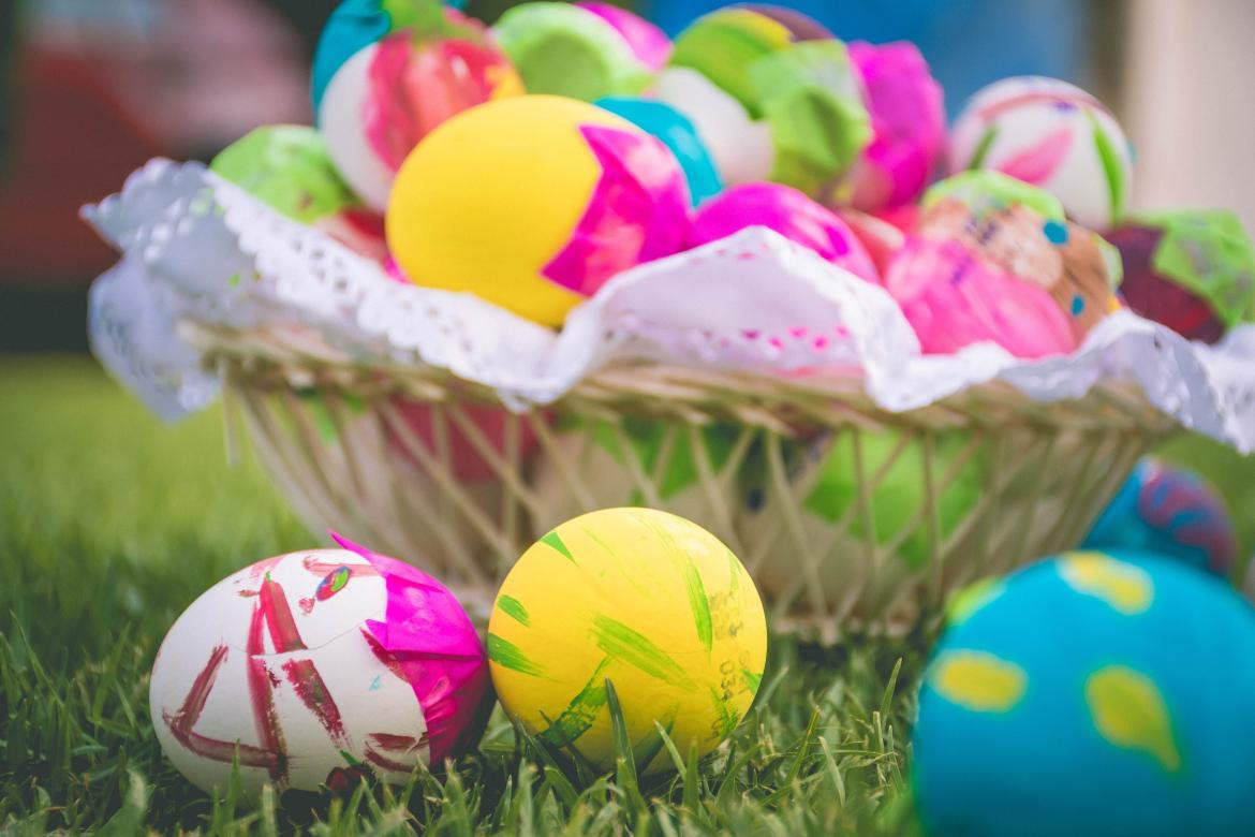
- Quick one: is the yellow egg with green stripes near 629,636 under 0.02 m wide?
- no
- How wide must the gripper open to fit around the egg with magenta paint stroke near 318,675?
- Looks like 0.037 m.
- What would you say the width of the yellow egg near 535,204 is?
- Looks like 0.045 m.
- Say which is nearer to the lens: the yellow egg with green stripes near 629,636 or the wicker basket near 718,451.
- The nearer one is the yellow egg with green stripes.
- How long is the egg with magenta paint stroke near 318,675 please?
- Around 0.053 m long.
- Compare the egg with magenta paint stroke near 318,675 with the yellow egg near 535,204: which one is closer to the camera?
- That would be the egg with magenta paint stroke.
